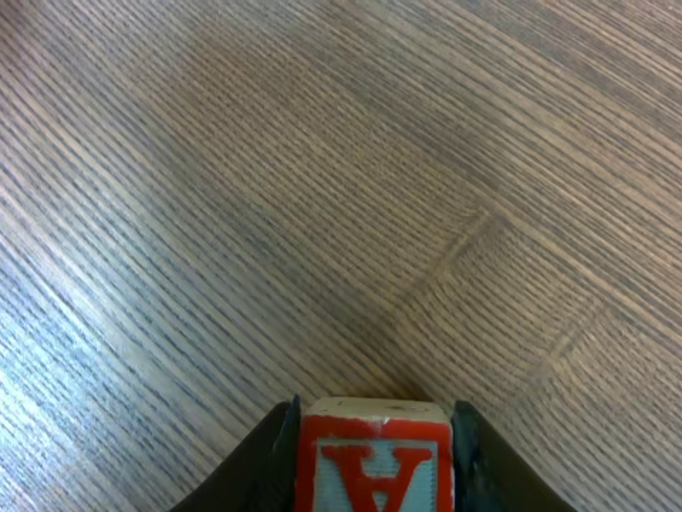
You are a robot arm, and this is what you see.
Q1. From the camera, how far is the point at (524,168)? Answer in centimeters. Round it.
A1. 12 cm

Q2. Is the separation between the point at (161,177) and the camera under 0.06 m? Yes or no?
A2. no

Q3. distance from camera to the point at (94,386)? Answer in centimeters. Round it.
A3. 13 cm

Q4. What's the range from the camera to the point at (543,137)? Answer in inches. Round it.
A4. 5 in

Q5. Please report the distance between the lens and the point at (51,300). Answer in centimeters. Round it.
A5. 13 cm

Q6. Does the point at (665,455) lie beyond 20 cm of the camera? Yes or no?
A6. no

